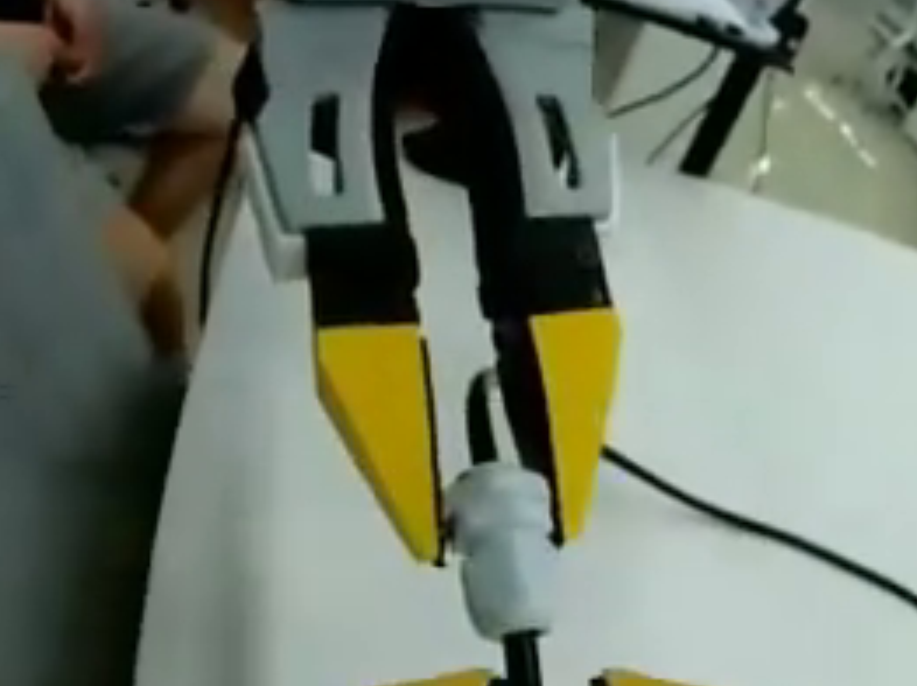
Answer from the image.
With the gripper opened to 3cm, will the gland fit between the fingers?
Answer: yes
